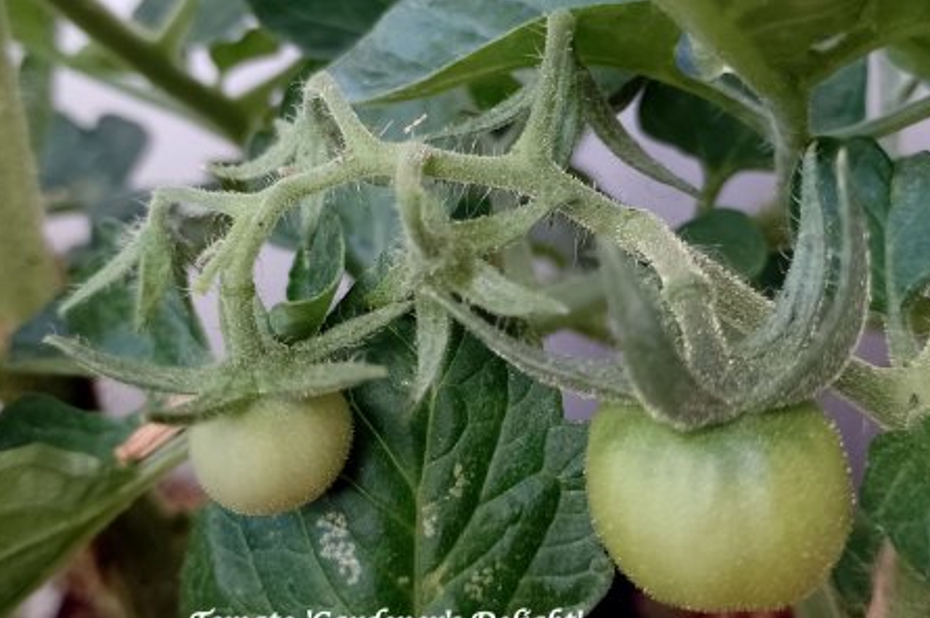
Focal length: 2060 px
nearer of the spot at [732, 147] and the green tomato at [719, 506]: green tomato at [719, 506]
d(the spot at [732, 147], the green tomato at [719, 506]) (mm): 112
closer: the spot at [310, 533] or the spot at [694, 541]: spot at [694, 541]
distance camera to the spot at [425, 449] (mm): 188
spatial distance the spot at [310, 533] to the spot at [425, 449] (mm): 14
